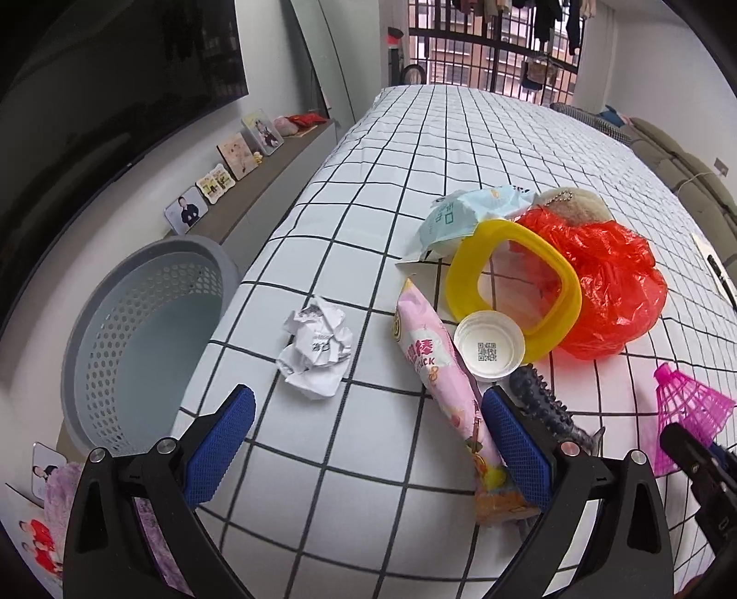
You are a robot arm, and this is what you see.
Depth to the fluffy keychain @ (576, 205), please. Roughly 14.6 centimetres from the viewpoint.
Depth to the white cap @ (488, 350), please. Roughly 14.6 centimetres from the viewpoint.
Depth to the red plastic bag @ (603, 286), please. Roughly 11.0 centimetres from the viewpoint.
Depth to pixel (345, 100), please. Roughly 168.8 centimetres from the viewpoint.
Depth to the pink snack wrapper @ (442, 382), please. Roughly 11.1 centimetres from the viewpoint.
